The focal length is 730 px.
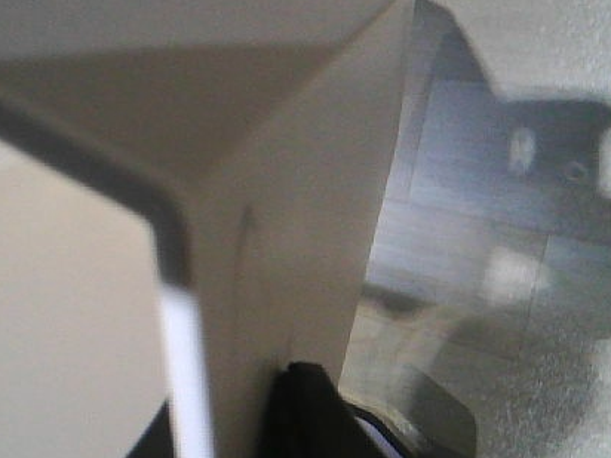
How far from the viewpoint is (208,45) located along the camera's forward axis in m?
0.123

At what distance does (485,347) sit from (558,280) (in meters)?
0.100

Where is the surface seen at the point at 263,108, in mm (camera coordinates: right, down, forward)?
(-6, -17, 106)

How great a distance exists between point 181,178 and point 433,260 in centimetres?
70.5

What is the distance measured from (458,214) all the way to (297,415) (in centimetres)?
66.3

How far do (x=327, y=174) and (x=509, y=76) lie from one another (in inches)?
23.23

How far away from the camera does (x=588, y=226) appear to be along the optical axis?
69.6cm

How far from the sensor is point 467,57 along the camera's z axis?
2.373 ft

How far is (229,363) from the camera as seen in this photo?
0.305 ft

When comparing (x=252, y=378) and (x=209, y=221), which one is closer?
(x=209, y=221)

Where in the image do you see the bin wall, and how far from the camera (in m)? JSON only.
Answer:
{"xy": [261, 199], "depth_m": 0.106}

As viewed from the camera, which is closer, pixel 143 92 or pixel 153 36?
pixel 143 92

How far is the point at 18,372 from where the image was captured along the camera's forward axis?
0.287 meters

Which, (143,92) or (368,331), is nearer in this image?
(143,92)

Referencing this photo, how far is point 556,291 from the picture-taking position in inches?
27.89

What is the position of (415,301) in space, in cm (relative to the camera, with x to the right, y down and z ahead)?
(11.8, 7.8, 79.6)

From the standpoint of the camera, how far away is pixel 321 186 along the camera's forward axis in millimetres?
158

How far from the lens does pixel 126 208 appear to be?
7.4 cm
